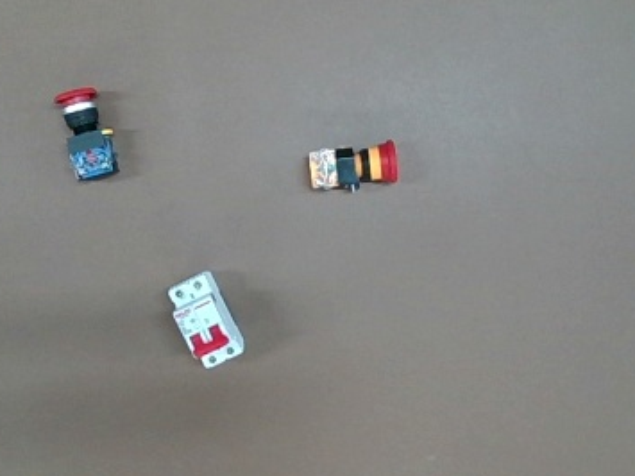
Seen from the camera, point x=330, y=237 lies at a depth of 640 millimetres.
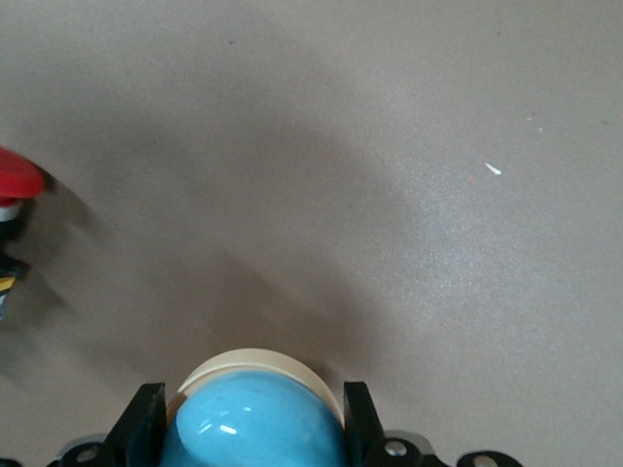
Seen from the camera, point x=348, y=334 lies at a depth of 180 millimetres.
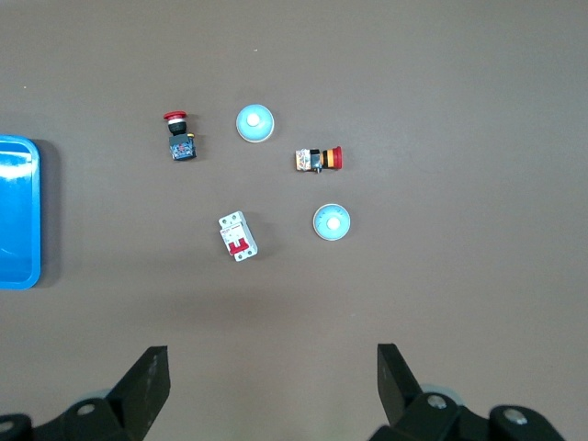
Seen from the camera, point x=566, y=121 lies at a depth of 611 millimetres.
